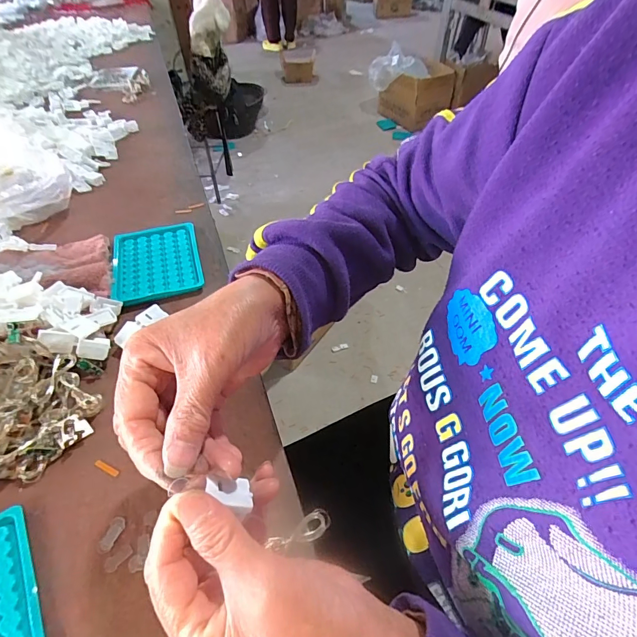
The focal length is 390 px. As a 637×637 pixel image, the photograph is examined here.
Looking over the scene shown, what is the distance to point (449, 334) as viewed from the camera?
0.852 ft

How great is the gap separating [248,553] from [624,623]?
0.501ft

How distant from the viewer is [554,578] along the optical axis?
0.174m

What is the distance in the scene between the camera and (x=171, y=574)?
0.556ft

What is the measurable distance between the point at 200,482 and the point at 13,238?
1.569 feet

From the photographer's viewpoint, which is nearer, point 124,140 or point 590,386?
point 590,386

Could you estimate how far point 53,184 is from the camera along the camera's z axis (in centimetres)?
49.3

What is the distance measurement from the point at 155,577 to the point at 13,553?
16.5 centimetres

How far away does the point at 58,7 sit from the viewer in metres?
1.701

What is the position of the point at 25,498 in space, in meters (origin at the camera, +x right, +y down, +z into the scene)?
(-0.214, 0.131, 0.287)

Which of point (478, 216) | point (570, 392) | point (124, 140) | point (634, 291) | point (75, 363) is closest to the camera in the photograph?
point (634, 291)

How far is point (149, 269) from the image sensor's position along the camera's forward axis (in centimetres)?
45.0

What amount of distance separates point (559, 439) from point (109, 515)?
0.287m

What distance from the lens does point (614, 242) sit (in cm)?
17.2

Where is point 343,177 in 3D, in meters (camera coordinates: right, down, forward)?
(0.150, -0.859, 2.396)

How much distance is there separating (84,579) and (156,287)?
269 mm

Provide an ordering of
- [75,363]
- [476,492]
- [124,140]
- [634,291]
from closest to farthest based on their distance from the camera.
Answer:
[634,291]
[476,492]
[75,363]
[124,140]

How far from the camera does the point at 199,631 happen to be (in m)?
0.163

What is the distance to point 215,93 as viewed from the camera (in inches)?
62.29

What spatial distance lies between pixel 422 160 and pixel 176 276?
0.287m

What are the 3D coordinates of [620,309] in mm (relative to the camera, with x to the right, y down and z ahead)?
(130, -4, 170)

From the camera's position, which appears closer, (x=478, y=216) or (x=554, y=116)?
(x=554, y=116)

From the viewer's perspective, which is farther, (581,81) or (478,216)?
(478,216)
